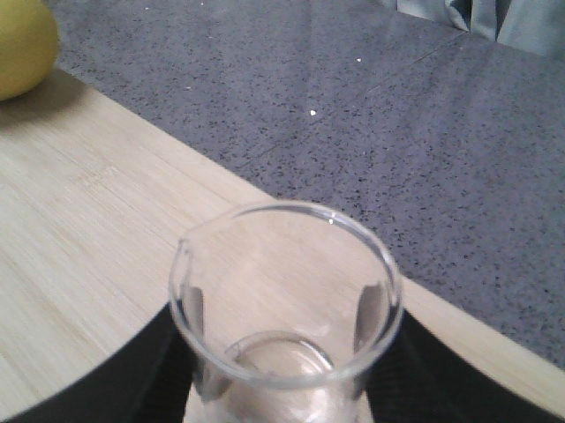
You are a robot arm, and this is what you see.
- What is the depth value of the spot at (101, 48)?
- Looks like 36.2 cm.
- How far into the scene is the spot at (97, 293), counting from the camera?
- 15.9 cm from the camera.
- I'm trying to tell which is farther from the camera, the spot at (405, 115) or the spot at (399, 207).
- The spot at (405, 115) lies farther out.
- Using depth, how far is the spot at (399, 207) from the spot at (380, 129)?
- My estimate is 7.8 cm.
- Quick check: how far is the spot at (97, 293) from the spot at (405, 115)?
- Close to 23.2 cm.
